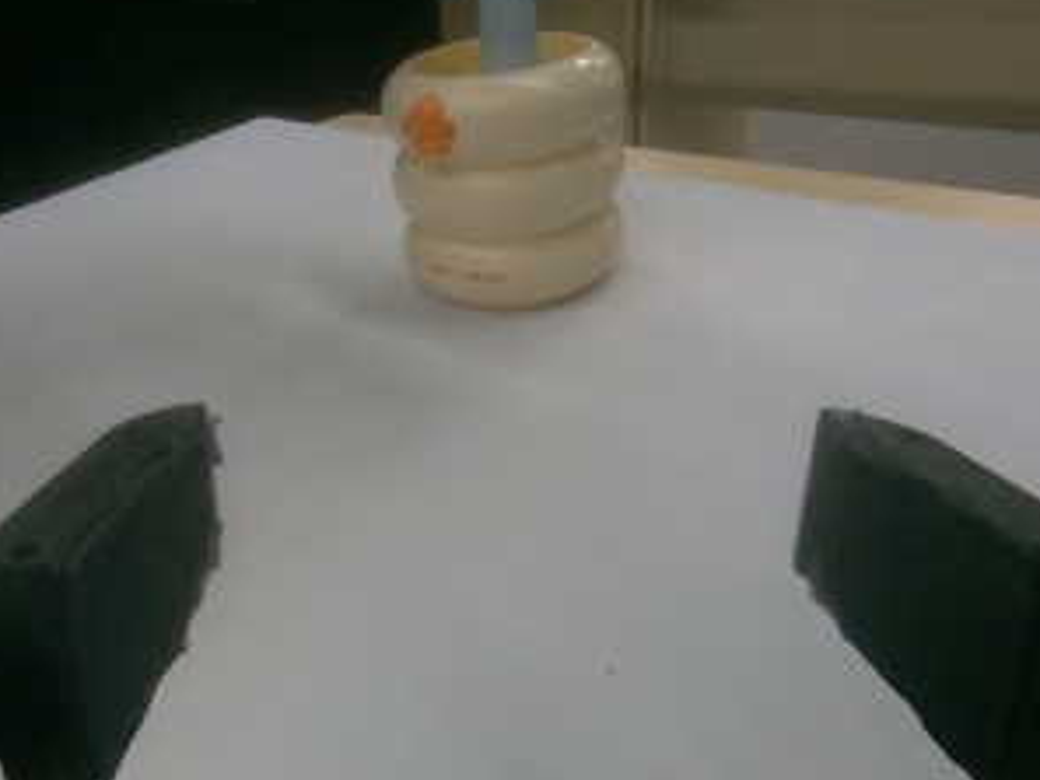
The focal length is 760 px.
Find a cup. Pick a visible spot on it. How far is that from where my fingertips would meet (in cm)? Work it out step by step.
Where the fingertips would meet: pixel (496, 439), depth ~ 11.2 cm
Cup: pixel (502, 169), depth ~ 30.3 cm
Forward = object depth - fingertip depth = 30.3 - 11.2 = 19.1 cm
Right of the fingertips ~ 1.8 cm
Down from the fingertips ~ -9.6 cm
Straight-line distance = sqrt(forward**2 + right**2 + down**2) = sqrt(19.1**2 + 1.8**2 + (-9.6)**2) = 21.5 cm
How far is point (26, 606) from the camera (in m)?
0.064
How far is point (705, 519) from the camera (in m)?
0.224
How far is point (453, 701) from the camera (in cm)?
18.6
